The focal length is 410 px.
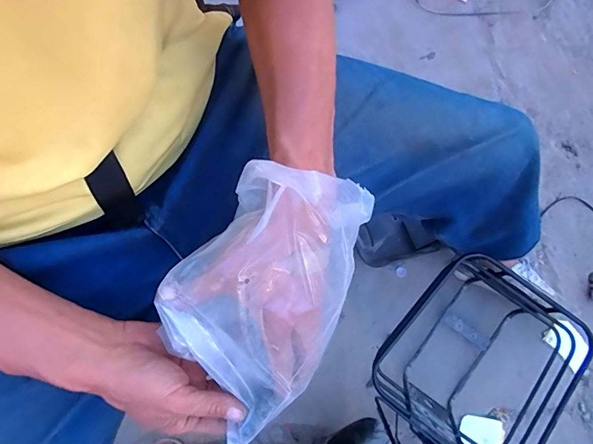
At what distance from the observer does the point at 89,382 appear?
0.325 metres

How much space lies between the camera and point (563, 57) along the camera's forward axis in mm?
1042

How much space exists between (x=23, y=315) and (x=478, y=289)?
0.807 metres

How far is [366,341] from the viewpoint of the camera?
88.6 centimetres

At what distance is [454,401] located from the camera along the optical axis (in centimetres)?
82.6

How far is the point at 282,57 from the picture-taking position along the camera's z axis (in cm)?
32.1

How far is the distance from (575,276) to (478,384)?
13.36 inches

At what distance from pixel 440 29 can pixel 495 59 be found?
16.1cm

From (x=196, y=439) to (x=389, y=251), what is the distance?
56.5 cm

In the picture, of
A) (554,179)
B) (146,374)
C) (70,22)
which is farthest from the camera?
(554,179)

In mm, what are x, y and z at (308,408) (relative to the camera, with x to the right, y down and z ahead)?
(26, 389, 849)

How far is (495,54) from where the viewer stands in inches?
41.32

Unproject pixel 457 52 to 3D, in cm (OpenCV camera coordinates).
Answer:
(41.7, -44.1, 104.6)

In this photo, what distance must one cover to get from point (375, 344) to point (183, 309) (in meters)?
0.644

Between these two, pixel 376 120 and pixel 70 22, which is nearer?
pixel 70 22

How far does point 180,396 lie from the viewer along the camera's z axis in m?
0.336

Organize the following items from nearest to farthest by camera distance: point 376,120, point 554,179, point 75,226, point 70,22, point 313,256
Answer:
point 70,22
point 313,256
point 75,226
point 376,120
point 554,179

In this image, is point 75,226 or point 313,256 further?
point 75,226

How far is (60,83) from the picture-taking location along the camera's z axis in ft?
0.795

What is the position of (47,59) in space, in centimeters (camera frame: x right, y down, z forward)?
(-13.7, -9.0, 22.8)

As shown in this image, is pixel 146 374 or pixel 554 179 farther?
pixel 554 179

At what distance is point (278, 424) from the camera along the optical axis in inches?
33.25

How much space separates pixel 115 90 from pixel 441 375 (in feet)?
2.653
